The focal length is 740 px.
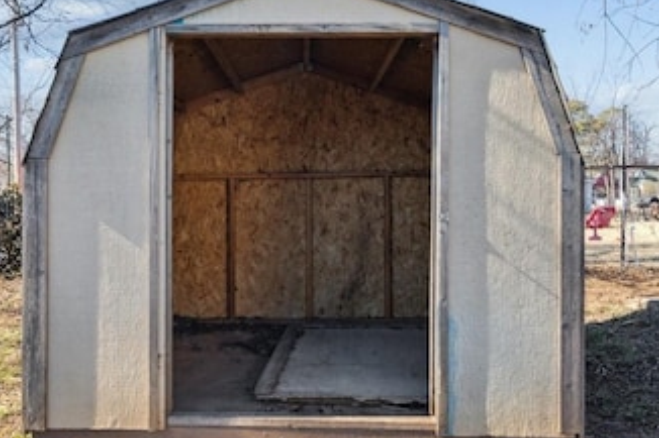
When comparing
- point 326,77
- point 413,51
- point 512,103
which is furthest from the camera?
point 326,77

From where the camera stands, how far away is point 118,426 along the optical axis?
3.75 m

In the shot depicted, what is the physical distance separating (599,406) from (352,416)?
1.57 metres

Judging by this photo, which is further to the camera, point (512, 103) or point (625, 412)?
point (625, 412)

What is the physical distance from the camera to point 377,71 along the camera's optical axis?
20.8ft

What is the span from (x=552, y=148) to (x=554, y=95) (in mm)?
257

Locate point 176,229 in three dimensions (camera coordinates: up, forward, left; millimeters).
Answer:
(-91, 7151, 1472)

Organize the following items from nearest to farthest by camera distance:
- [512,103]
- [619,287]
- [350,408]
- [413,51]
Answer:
1. [512,103]
2. [350,408]
3. [413,51]
4. [619,287]

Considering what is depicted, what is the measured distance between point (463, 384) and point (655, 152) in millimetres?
45342

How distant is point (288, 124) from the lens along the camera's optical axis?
7.23 m

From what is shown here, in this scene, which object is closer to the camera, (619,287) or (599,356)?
(599,356)

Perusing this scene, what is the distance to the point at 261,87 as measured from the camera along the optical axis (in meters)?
7.13

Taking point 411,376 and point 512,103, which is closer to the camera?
point 512,103

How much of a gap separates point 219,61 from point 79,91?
7.74ft

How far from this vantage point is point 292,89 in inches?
284

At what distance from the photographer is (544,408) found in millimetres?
3709

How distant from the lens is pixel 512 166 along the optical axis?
3.65 metres

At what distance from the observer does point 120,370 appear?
373 cm

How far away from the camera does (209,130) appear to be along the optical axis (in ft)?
23.4

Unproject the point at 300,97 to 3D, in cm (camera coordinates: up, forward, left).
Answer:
(119, 721, 29)

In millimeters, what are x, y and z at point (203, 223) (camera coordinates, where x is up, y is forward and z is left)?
(-33, 7175, 1223)

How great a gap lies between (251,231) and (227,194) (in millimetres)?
426

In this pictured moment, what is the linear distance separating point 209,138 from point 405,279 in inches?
92.3
